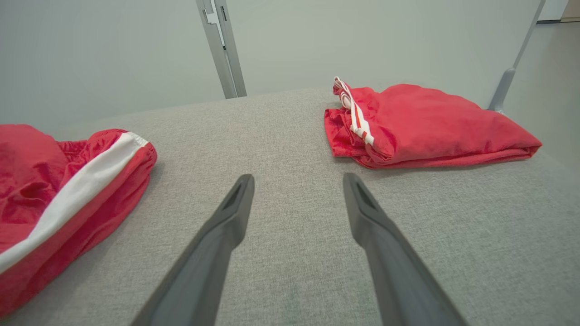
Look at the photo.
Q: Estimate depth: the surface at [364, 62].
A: 72.5 centimetres.
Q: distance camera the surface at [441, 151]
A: 21.0 centimetres.
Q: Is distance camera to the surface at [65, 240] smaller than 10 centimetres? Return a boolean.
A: False
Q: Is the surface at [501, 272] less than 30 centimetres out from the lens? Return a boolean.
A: True
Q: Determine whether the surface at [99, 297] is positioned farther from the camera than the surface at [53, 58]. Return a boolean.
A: False
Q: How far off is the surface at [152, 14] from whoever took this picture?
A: 58.2 centimetres.
